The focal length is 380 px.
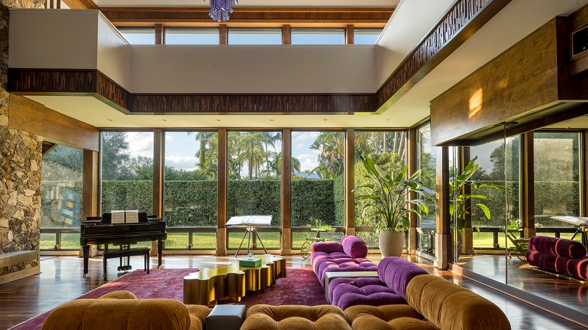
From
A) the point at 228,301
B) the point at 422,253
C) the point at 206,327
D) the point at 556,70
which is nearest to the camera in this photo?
the point at 206,327

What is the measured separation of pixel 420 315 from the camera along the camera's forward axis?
2838mm

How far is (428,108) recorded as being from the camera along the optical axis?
7.34 metres

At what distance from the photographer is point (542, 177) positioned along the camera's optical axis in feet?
15.4

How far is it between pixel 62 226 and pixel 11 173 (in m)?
3.23

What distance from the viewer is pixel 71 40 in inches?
237

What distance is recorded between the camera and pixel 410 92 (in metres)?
6.14

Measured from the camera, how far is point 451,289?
7.85 ft

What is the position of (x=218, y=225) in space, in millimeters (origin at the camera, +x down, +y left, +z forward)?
(1451, 1799, 9188)

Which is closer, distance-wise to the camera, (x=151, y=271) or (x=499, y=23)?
(x=499, y=23)

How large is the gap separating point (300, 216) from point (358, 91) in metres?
3.45

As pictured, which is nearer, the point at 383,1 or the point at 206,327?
the point at 206,327

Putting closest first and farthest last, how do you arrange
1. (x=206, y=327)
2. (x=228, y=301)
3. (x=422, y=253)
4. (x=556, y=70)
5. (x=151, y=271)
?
(x=206, y=327) → (x=556, y=70) → (x=228, y=301) → (x=151, y=271) → (x=422, y=253)

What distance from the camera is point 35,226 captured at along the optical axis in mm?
6715

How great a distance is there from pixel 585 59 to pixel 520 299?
304 cm

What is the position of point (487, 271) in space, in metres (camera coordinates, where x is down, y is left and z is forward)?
(1.56, -2.84, 5.64)

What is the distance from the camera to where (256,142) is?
945cm

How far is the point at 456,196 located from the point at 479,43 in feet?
10.4

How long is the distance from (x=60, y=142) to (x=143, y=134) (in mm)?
1953

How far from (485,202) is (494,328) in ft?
14.1

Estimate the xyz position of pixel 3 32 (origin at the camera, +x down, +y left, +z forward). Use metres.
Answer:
(-2.04, 4.48, 5.92)

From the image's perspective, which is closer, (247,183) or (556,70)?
(556,70)

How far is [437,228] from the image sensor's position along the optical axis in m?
7.12
